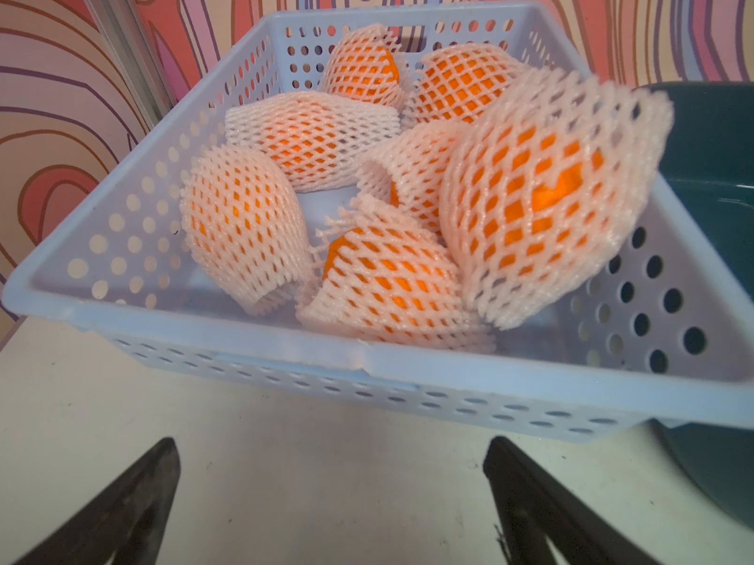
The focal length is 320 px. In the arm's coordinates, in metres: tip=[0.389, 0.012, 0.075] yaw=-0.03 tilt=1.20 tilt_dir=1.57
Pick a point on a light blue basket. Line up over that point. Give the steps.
Light blue basket: pixel (570, 383)
Where the gripper would land: (340, 497)
Offset right in the picture ≈ 0.064 m
Offset up in the picture ≈ 0.010 m
Picture right, in the arm's axes = (cos(yaw), sin(yaw)) = (cos(-0.03), sin(-0.03)) = (1.000, -0.030)
Picture up, in the arm's axes = (-sin(yaw), cos(yaw)) = (0.030, 1.000)
Move = offset right * picture right + offset up * picture up = 0.064 * (1.000, -0.030) + 0.010 * (0.030, 1.000) = (0.064, 0.008) m
Goal = tip + move = (0.389, 0.012) + (0.064, 0.008) = (0.453, 0.020) m
Length of the move = sqrt(0.064^2 + 0.008^2) = 0.064 m
Lined up before the move (within 0.02 m)? 0.064 >= 0.02, so no
